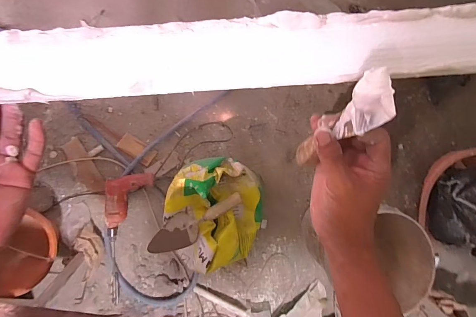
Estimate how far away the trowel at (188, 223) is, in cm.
86.6
